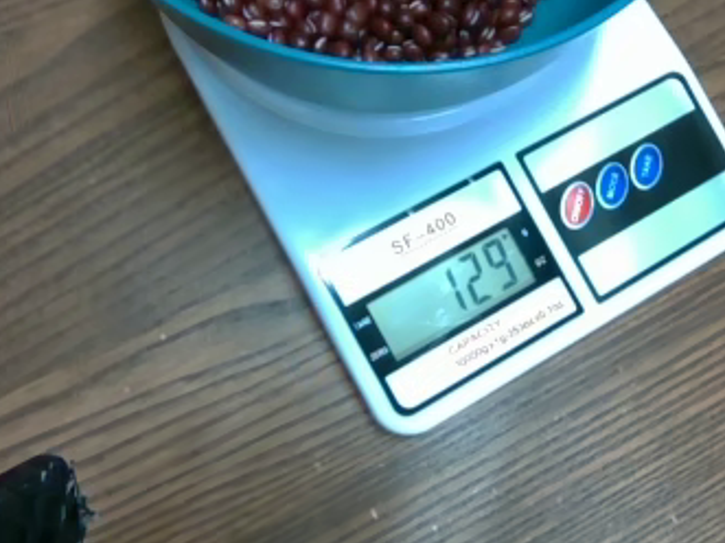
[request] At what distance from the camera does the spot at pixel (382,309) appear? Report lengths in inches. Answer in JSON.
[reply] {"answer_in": 8.7}
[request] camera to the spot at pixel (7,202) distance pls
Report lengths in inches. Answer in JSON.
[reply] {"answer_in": 9.6}
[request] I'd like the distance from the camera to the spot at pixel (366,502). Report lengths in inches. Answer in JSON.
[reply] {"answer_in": 8.9}
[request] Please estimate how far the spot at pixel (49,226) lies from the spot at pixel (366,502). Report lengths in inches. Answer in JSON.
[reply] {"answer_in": 5.4}
